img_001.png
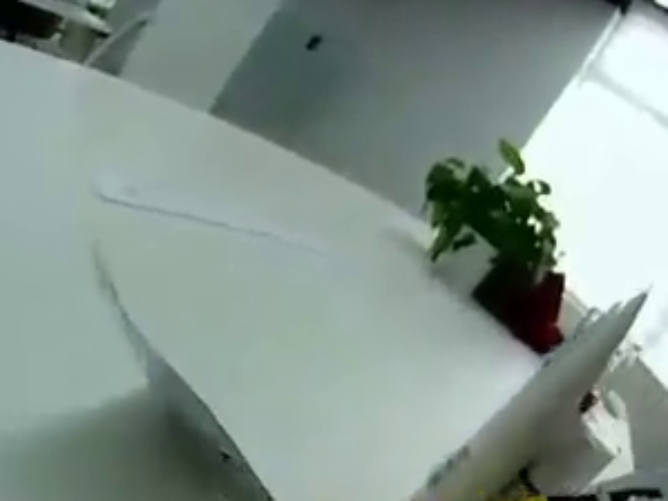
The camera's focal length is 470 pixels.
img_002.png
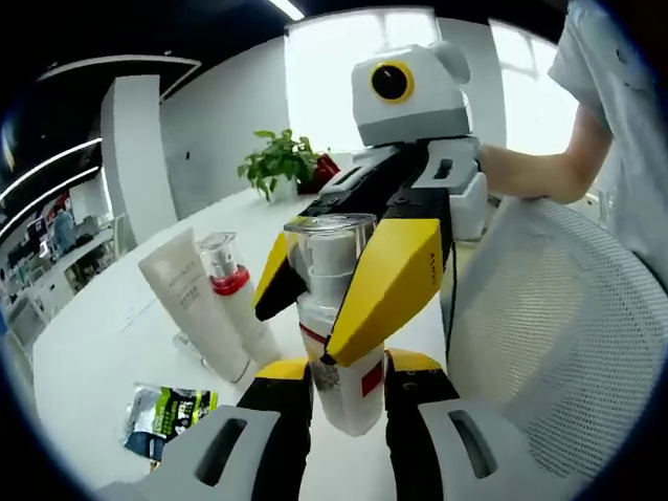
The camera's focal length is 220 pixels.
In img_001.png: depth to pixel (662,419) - 1.9 m
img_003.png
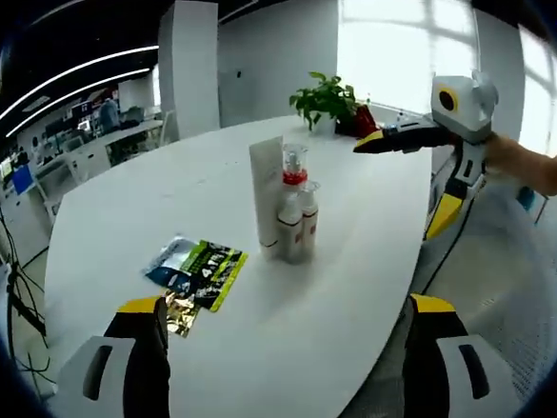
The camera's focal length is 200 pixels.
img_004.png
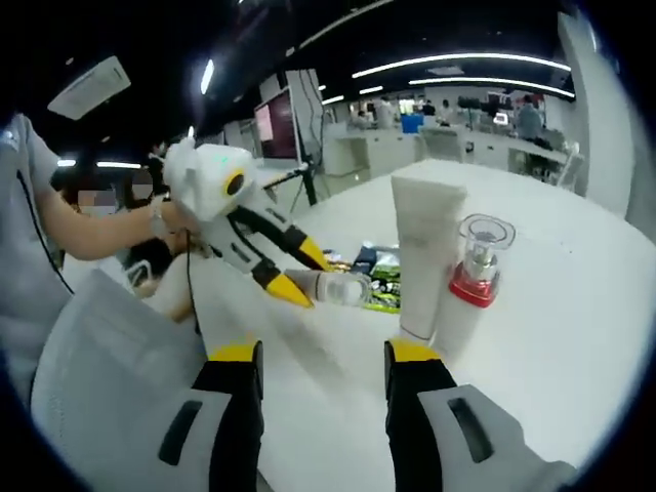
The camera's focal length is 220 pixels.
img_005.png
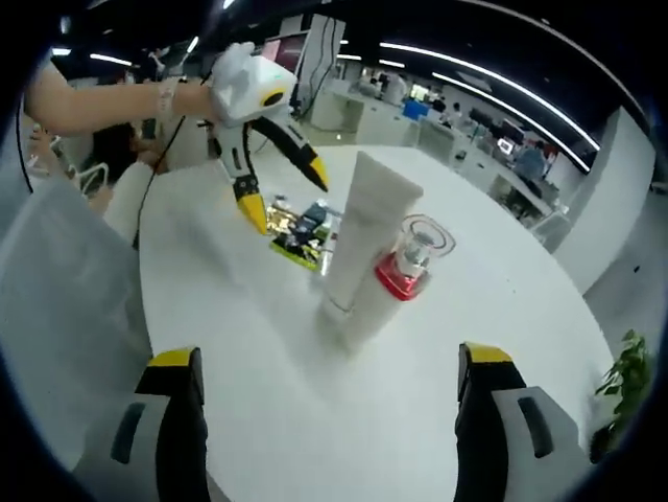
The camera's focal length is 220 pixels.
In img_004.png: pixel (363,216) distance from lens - 0.5 m
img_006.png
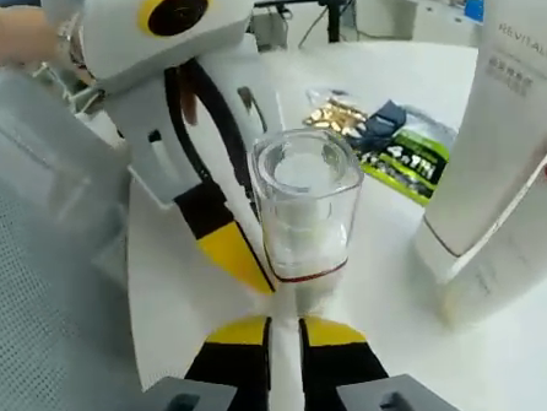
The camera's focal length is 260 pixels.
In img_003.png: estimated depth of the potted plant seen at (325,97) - 0.9 m
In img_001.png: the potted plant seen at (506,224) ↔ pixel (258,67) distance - 3.1 m
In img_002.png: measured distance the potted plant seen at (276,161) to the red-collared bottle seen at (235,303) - 0.8 m
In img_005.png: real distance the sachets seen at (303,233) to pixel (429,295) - 0.2 m
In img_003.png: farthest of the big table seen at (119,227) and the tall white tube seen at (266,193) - the big table
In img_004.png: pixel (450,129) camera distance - 1.4 m
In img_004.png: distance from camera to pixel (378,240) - 0.4 m
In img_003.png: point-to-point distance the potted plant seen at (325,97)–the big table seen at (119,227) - 1.0 m
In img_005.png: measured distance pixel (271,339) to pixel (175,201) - 0.3 m
